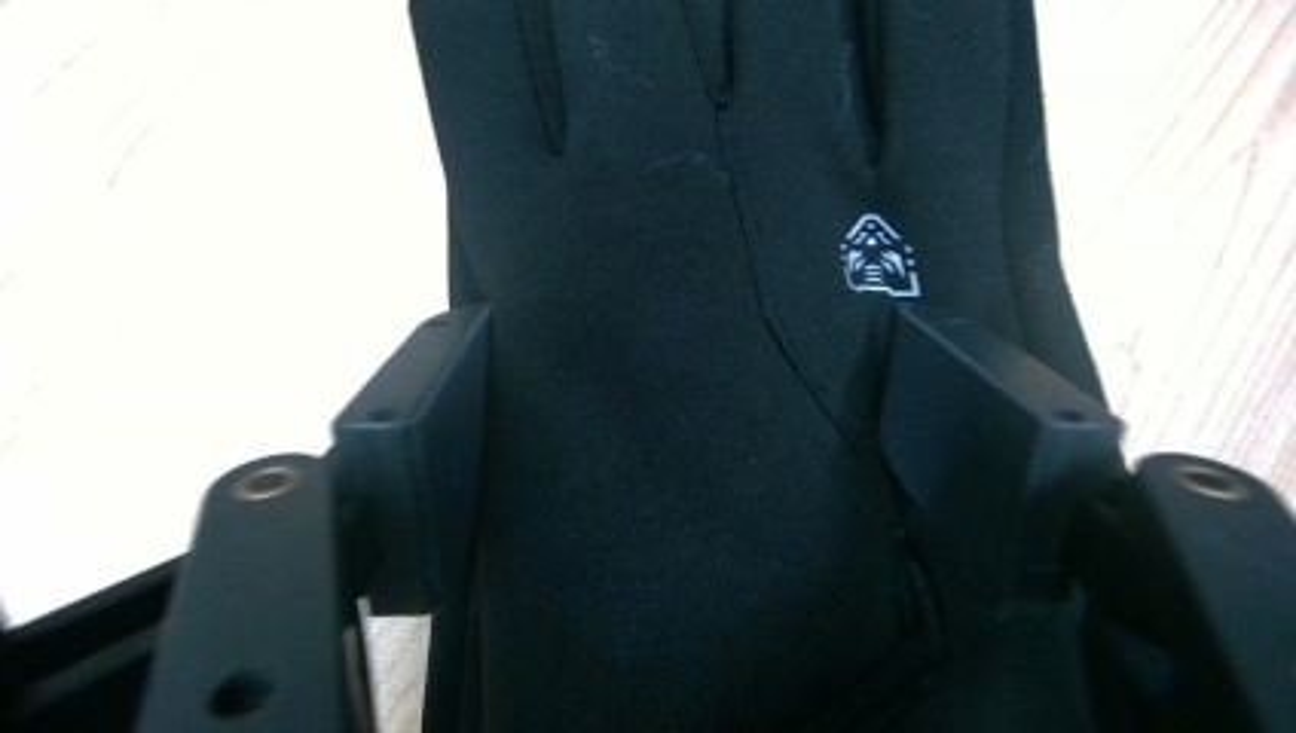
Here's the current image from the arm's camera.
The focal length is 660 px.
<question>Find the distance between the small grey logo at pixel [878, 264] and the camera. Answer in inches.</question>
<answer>4.2 inches</answer>
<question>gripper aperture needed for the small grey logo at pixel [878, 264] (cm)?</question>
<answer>1.1 centimeters</answer>
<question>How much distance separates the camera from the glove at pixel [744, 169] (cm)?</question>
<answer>10.8 centimeters</answer>
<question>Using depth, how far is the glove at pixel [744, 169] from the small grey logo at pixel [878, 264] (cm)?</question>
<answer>2.7 centimeters</answer>
